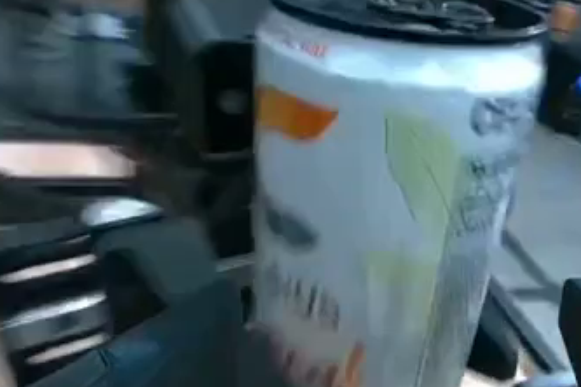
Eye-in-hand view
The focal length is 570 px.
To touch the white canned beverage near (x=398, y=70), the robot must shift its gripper 0.5cm left, 4.5cm up and 0.5cm back.
